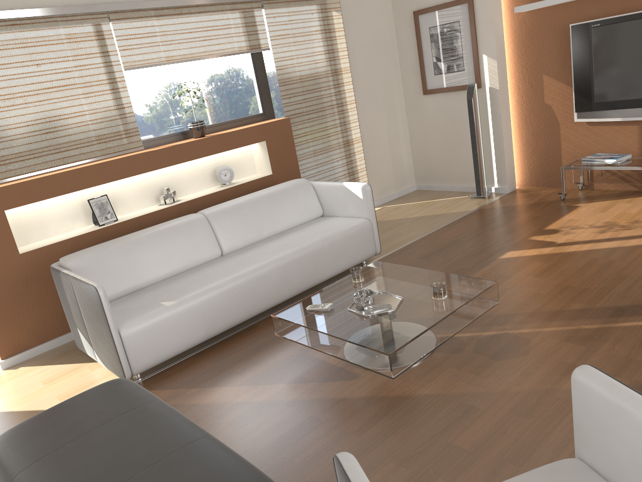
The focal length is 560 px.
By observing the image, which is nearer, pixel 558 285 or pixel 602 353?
pixel 602 353

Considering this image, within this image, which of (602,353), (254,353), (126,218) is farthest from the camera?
(126,218)

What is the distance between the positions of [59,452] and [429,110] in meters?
5.21

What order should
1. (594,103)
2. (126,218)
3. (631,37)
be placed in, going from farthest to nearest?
(594,103)
(631,37)
(126,218)

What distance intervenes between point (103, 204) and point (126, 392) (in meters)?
2.21

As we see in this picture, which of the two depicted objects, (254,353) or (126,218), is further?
(126,218)

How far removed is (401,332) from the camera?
105 inches

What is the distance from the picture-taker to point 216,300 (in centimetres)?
355

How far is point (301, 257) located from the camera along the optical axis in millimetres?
3984

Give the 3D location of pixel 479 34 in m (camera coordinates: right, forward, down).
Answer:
(1.58, 5.53, -2.05)

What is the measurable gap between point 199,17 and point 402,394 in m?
3.56

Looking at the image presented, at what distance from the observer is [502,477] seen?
208cm

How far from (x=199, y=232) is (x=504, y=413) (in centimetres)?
253

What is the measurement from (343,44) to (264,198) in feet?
7.18

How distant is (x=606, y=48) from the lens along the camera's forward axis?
16.0 feet

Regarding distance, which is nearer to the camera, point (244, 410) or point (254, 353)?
point (244, 410)

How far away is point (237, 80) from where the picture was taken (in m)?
5.26

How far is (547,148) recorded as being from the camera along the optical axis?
5.65 m

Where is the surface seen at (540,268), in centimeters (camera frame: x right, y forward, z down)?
(152, 385, 19)

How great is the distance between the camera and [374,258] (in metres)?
4.66

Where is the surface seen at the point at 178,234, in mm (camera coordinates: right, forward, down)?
(-1032, 4022, -48)

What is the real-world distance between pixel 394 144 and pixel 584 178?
6.93 feet

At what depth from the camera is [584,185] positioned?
549cm
